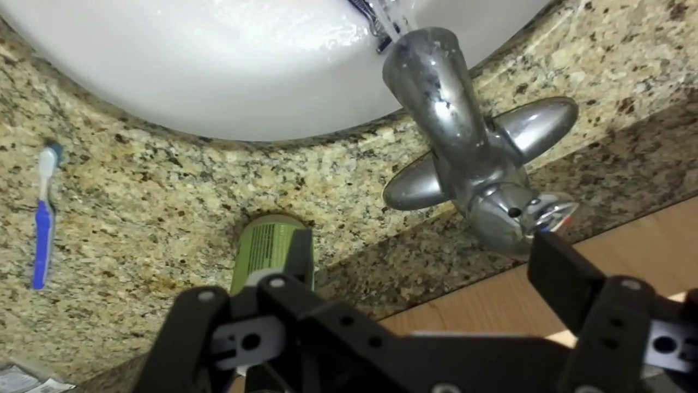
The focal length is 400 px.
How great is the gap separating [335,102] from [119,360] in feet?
1.399

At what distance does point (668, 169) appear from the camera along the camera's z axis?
27.8 centimetres

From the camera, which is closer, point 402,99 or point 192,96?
point 402,99

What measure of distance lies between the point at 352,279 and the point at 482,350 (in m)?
0.292

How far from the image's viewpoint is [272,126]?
0.333 meters

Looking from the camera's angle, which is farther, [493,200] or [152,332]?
[152,332]

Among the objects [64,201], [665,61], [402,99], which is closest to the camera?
[402,99]

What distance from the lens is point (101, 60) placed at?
29.5 cm

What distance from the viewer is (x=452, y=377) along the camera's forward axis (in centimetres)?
7.4

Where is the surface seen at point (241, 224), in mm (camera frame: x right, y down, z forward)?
(-96, 23, 360)

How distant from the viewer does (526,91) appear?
287 mm

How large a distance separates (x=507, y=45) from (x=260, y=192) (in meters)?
0.217

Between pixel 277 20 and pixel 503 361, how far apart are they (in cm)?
36.2

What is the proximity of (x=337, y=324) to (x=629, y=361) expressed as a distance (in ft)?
0.193

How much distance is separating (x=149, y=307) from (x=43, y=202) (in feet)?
0.564

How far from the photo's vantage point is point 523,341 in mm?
95

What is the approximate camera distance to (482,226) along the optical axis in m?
0.261

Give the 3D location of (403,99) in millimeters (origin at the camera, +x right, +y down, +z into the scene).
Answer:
(29, -53, 212)

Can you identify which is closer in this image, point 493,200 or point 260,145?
point 493,200

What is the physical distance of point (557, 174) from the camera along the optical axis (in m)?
0.325

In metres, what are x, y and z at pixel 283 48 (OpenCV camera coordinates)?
(-0.062, -0.144, 0.385)

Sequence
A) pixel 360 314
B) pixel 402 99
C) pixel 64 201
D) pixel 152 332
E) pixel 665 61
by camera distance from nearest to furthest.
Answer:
pixel 360 314 < pixel 402 99 < pixel 665 61 < pixel 64 201 < pixel 152 332

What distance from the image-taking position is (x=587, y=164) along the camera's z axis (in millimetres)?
316
